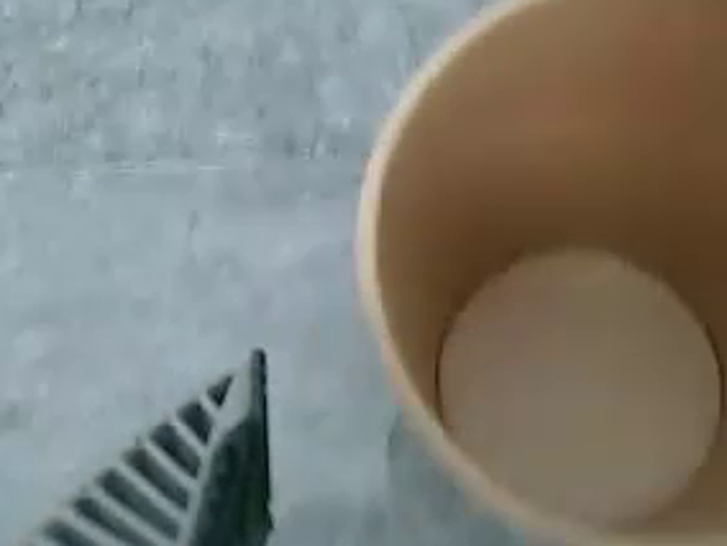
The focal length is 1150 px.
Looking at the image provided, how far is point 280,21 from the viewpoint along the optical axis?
252mm

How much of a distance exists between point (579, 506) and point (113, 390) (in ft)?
0.30

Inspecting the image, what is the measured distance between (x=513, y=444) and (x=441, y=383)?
0.02 m

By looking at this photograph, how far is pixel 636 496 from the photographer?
0.708ft

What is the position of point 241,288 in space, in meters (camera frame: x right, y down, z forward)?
(-0.025, 0.003, 0.234)

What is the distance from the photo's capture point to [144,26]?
9.97 inches

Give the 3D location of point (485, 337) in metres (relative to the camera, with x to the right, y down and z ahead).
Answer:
(0.024, 0.012, 0.226)

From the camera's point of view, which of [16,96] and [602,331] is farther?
[16,96]

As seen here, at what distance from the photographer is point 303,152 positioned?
242 millimetres

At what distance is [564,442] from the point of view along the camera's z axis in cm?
22.0

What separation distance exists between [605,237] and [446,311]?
1.34 inches

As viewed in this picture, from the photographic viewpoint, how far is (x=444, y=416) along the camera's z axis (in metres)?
0.22

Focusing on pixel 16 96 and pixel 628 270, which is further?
pixel 16 96

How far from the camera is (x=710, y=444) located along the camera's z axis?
21.7 cm

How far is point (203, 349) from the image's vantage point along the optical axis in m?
0.23

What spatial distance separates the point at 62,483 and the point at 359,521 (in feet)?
0.19
